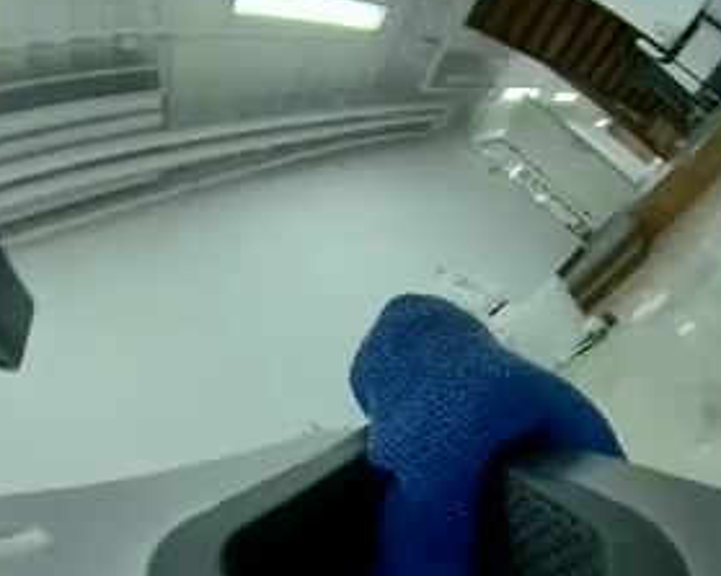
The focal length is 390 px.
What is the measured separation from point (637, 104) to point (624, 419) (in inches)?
188.10

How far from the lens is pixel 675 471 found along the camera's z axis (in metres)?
0.54

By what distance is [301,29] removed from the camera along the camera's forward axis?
7.964 feet

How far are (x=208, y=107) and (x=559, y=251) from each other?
351.9 centimetres

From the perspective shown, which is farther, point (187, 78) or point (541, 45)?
point (541, 45)

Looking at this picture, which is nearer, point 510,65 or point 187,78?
point 187,78

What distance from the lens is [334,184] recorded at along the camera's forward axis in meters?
3.16

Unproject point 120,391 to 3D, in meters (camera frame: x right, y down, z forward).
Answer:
(-1.164, 0.511, 1.785)

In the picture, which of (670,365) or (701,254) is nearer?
(670,365)

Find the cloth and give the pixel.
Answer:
(445, 484)

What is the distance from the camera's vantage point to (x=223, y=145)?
250.1 cm

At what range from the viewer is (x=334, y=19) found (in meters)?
2.17

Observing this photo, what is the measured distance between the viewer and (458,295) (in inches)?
96.32

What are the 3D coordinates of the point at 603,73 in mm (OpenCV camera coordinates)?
(2821, -2516, 3601)

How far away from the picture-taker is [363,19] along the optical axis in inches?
90.29

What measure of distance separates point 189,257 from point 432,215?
2019 mm

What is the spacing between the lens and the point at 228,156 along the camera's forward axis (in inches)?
110.70

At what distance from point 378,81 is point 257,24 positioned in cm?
147.1
